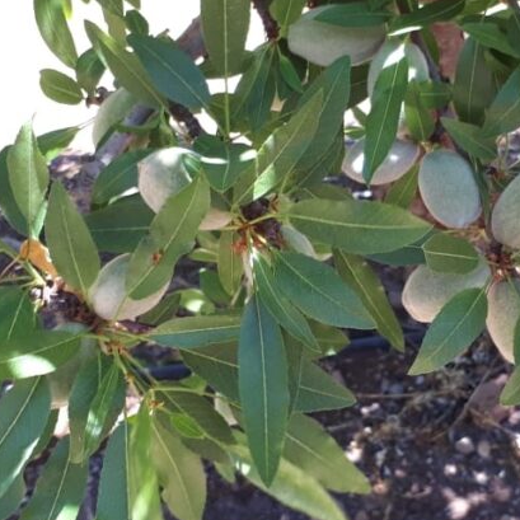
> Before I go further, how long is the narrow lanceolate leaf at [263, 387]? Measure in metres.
About 0.063 m
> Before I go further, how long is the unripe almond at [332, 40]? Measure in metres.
About 0.038 m
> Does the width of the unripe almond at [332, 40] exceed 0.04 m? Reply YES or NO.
NO
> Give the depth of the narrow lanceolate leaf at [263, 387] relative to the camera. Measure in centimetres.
About 48.1 cm
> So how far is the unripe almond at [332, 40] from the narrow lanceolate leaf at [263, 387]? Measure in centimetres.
About 15.6 cm
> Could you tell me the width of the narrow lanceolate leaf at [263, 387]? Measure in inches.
About 0.6 in
